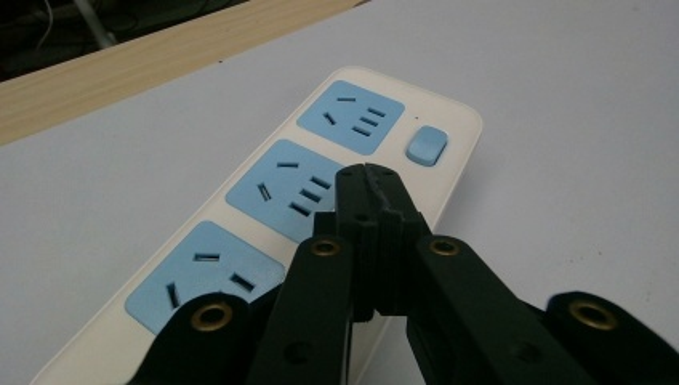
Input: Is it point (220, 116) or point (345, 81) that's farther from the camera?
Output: Point (220, 116) is deeper.
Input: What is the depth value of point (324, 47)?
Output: Point (324, 47) sits about 22.2 cm away.
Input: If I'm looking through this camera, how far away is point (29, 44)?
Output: It's about 120.6 cm away.
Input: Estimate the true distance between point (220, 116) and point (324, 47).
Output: Close to 8.4 cm.
